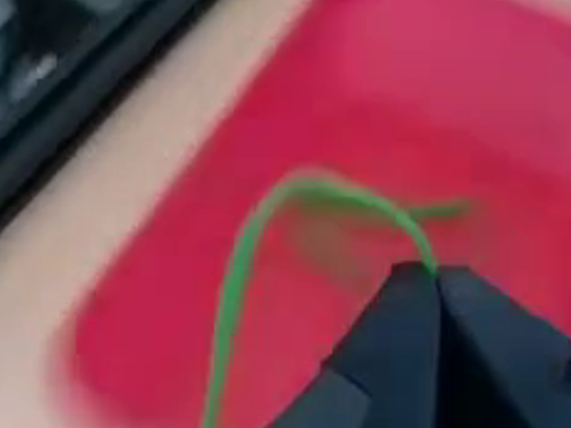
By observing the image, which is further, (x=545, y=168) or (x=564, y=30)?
(x=545, y=168)

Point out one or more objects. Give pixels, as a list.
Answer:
- green rubber band (239, 261)

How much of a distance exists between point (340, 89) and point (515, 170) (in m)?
0.075

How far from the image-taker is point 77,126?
0.294 metres

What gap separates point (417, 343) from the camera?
0.080 m

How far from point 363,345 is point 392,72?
23.8 cm

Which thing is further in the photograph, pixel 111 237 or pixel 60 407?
pixel 111 237

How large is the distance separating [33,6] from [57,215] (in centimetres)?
73.3

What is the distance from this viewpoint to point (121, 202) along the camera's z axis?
0.285 meters

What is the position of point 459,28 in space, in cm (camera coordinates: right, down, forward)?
(6.2, -6.7, 27.9)

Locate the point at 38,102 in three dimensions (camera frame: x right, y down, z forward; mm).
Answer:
(-85, -39, 285)

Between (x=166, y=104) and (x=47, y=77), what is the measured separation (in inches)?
1.72

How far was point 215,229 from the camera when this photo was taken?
0.831 feet

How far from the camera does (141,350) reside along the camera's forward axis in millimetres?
238

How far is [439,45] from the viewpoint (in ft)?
0.944

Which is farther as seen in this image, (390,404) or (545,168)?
(545,168)

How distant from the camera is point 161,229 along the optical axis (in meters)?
0.217

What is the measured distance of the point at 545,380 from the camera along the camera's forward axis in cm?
7.0
